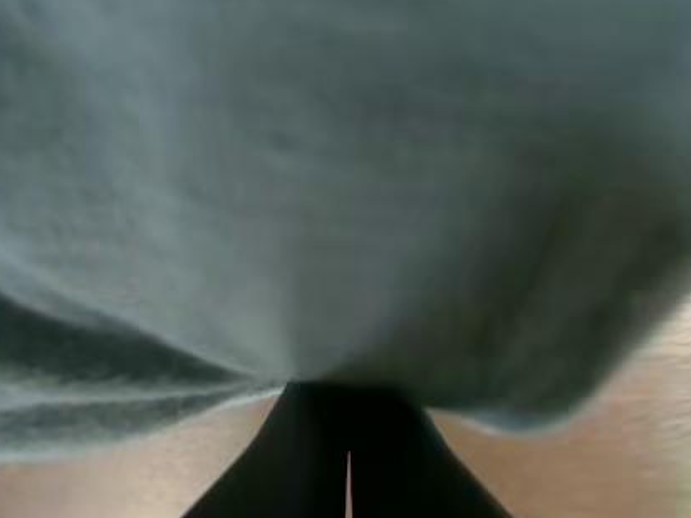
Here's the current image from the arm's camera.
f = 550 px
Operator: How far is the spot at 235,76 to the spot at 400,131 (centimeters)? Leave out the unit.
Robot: 2.2
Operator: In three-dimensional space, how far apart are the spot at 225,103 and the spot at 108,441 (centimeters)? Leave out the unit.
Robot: 11.0
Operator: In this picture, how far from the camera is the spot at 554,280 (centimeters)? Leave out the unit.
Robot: 7.9
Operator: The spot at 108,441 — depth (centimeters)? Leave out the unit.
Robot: 14.3
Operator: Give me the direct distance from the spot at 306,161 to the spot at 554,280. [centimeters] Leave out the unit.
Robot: 4.0
